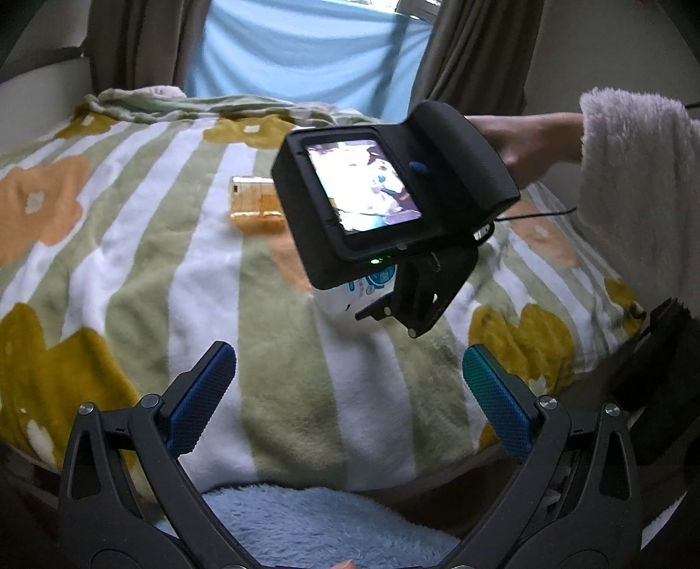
Can you tell how much farther the camera is from the spot at pixel (x=453, y=348) than from the spot at pixel (x=411, y=457)? (in mm)
65 mm.
Identify the one closer to the camera: the spot at pixel (x=347, y=77) or the spot at pixel (x=140, y=352).
The spot at pixel (x=140, y=352).
Which is nearest the camera out of the spot at pixel (x=233, y=481) and the spot at pixel (x=375, y=384)?
The spot at pixel (x=233, y=481).
how far apart the spot at pixel (x=411, y=457) and the spot at pixel (x=140, y=352)
(in mm)
252 mm.
Is distance camera to the spot at pixel (x=477, y=221) smaller than 200 mm? Yes or no?
Yes.
The spot at pixel (x=453, y=348) and the spot at pixel (x=477, y=221): distance? (in mm)
175 mm.
